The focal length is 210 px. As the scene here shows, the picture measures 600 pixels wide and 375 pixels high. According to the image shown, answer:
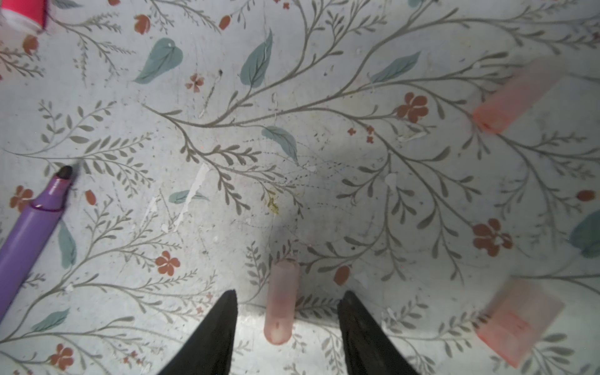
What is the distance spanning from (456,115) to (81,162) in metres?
0.221

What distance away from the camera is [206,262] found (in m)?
0.122

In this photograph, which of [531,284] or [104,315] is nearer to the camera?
[531,284]

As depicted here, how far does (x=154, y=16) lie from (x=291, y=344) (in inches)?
7.83

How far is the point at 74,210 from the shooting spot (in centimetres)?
13.0

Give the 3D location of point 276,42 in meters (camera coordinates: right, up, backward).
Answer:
(-0.007, 0.076, -0.121)

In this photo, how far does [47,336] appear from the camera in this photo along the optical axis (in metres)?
0.130

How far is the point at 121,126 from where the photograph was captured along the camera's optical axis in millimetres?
129

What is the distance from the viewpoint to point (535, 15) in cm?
10.9

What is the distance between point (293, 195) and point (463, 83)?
10.7 cm

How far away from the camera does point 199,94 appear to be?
12.5 cm

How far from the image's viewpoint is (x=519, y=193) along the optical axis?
4.27 inches

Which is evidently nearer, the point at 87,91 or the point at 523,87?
the point at 523,87

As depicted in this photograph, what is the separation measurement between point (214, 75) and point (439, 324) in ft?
0.590

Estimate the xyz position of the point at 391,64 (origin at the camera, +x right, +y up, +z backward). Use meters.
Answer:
(0.057, 0.061, -0.115)

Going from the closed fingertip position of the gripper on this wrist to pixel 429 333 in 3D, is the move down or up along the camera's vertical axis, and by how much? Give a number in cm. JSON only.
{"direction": "down", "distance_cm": 2.4}

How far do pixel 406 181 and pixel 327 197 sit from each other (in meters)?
0.043

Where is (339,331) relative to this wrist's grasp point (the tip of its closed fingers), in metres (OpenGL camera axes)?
(0.029, -0.026, -0.021)

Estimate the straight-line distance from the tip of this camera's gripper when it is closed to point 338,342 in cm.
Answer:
4.7

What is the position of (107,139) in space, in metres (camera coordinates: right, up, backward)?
(-0.112, 0.025, -0.129)

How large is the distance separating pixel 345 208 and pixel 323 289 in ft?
0.143

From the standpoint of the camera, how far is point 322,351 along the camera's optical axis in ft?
0.380

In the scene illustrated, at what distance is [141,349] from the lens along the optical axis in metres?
0.125

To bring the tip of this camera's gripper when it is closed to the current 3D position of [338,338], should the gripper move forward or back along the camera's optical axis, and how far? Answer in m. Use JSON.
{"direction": "forward", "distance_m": 0.021}
